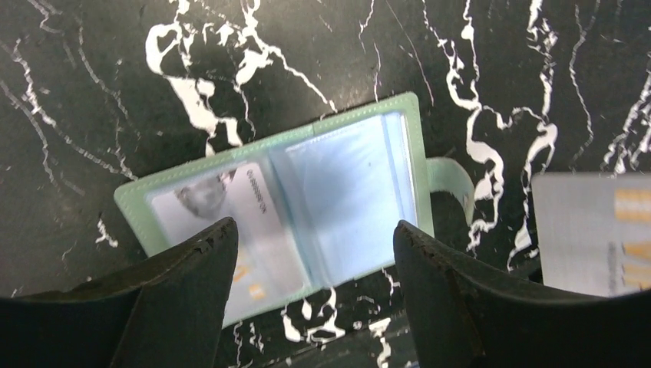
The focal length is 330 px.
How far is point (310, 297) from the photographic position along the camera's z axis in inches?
8.52

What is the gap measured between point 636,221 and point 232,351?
220mm

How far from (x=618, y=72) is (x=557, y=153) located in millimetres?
58

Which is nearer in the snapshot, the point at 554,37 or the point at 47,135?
the point at 47,135

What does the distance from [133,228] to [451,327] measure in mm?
151

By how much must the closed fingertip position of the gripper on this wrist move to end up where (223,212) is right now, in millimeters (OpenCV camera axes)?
(-48, -4, 23)

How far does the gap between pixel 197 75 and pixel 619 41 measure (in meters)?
0.24

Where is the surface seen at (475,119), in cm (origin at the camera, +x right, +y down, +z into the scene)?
(9.1, -3.9, 19.2)

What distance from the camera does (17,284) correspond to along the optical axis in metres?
0.17

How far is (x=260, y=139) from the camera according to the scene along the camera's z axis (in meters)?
0.17

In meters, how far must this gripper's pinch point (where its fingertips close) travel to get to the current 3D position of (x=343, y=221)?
0.05

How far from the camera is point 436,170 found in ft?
0.65

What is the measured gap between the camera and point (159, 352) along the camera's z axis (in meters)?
0.08

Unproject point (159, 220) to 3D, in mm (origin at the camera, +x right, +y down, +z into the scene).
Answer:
(-80, 17, 166)

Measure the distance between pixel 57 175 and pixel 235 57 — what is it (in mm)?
99

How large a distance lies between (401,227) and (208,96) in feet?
0.35

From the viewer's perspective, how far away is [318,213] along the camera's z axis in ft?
0.61

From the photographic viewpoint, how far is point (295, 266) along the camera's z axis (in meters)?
0.20

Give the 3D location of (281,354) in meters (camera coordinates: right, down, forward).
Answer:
(-0.027, 0.117, 0.231)

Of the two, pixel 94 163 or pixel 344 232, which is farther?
pixel 344 232

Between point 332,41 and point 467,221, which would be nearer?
point 332,41

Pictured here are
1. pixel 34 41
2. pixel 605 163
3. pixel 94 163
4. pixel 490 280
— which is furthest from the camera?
pixel 605 163

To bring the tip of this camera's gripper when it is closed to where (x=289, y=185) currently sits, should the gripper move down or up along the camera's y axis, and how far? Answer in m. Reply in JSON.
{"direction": "up", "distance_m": 0.019}

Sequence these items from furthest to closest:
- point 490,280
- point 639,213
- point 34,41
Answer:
1. point 34,41
2. point 639,213
3. point 490,280

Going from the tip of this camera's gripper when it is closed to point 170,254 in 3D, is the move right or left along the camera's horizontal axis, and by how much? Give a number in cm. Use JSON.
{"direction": "left", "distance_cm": 4.4}

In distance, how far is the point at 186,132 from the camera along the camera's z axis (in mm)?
158

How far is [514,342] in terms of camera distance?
5.8 cm
